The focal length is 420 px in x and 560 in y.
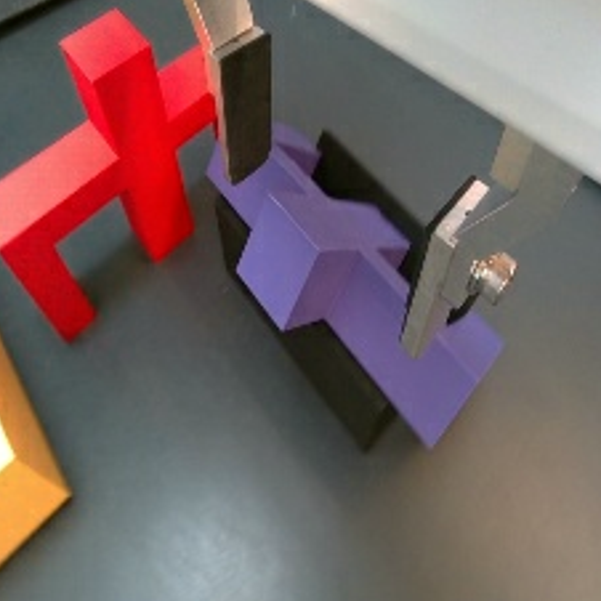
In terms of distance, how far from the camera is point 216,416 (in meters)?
0.23

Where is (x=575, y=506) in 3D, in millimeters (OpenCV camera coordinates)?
(142, 80, 210)

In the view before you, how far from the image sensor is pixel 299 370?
238mm

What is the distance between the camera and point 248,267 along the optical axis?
0.572 feet

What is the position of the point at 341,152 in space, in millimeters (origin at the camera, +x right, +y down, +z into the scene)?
(25, -68, 257)

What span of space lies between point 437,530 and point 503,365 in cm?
8.5

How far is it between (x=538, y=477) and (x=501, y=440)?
2.2cm

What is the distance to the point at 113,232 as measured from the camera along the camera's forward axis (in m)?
0.28

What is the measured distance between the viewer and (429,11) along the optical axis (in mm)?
70

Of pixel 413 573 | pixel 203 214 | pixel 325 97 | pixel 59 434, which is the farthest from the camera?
pixel 325 97

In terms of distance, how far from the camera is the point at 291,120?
322 mm

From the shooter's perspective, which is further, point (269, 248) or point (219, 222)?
point (219, 222)

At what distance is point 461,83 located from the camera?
71 millimetres

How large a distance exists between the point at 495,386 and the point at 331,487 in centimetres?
10.5

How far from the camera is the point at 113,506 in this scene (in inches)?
8.10

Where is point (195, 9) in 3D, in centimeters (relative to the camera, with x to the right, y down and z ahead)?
(-3.4, -7.1, 13.6)

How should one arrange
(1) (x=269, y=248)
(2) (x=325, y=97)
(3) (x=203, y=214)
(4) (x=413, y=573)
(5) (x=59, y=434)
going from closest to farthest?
(1) (x=269, y=248) < (4) (x=413, y=573) < (5) (x=59, y=434) < (3) (x=203, y=214) < (2) (x=325, y=97)

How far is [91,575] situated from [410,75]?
1.117 ft

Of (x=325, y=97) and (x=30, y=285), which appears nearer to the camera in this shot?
(x=30, y=285)

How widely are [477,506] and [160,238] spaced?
21.3 cm

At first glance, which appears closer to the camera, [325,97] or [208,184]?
[208,184]

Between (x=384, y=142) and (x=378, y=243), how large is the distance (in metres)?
0.13

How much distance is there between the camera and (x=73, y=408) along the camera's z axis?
0.742ft
